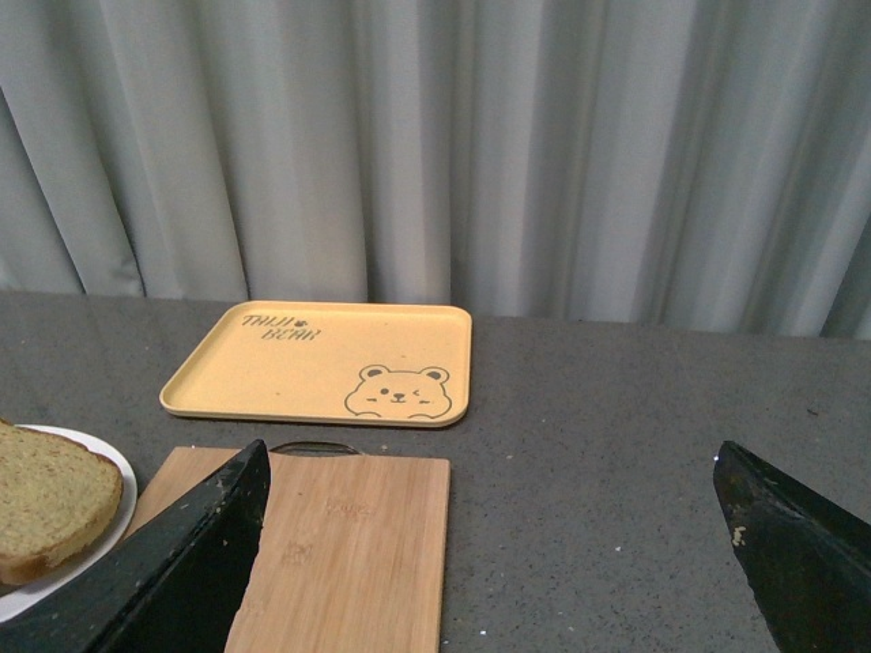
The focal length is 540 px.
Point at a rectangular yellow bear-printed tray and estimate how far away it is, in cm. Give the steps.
Location: (276, 361)
Edge pixels: (188, 357), (468, 367)
Size in pixels = √((468 − 188)² + (367 − 357)²) = 280 px
True size ≈ 31.5 cm
Depth = focal length × true size / size in pixels = 540 × 31.5 / 280 = 60.8 cm
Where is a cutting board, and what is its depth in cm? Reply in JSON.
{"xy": [349, 565], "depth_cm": 36.4}
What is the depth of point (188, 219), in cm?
66.7
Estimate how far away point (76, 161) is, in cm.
64.7
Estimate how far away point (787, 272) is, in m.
0.669
